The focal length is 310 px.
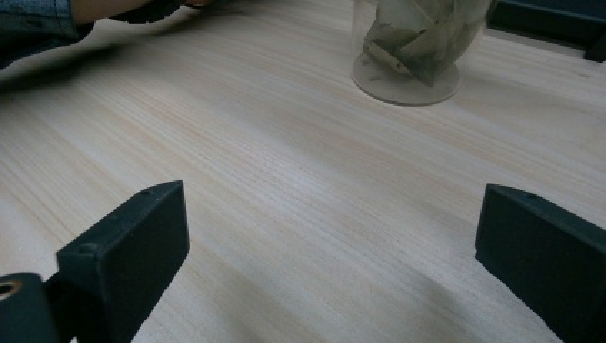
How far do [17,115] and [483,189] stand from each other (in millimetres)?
253

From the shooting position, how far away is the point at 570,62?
0.181m

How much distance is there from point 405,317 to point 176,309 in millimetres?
80

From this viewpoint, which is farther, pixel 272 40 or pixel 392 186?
pixel 272 40

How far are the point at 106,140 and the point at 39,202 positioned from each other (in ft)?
0.136

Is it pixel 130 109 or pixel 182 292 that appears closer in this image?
pixel 182 292

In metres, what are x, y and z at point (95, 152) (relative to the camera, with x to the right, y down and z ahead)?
(-0.107, -0.010, 0.159)

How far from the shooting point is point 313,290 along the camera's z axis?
11.1cm

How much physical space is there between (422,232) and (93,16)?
22.3 centimetres

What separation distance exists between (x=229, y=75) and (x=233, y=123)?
4.4cm

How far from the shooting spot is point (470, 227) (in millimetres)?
122

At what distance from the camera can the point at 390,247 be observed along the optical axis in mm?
119

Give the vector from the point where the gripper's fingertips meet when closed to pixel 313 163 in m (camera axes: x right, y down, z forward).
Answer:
(-0.004, -0.010, 0.034)

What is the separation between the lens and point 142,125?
0.557 ft

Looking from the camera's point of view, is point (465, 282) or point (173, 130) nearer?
point (465, 282)

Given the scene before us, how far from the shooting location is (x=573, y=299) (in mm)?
65

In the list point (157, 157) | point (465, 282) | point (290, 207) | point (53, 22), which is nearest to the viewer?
point (465, 282)

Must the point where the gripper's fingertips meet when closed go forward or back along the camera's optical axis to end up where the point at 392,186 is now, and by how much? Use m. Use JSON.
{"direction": "forward", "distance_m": 0.024}

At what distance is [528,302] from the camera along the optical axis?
0.247 feet

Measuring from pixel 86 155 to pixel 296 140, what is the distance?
108 millimetres

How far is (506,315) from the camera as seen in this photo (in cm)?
10.3

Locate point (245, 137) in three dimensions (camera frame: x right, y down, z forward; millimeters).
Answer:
(-29, -17, 159)

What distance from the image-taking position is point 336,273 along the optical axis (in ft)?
0.376

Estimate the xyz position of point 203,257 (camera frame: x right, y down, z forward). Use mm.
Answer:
(-39, 34, 121)

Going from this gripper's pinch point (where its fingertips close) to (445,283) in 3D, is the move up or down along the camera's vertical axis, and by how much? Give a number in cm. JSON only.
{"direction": "down", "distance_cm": 3.4}

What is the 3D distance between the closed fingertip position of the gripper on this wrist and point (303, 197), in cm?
2.5

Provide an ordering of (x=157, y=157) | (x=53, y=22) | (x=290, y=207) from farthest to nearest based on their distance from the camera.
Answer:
(x=53, y=22)
(x=157, y=157)
(x=290, y=207)
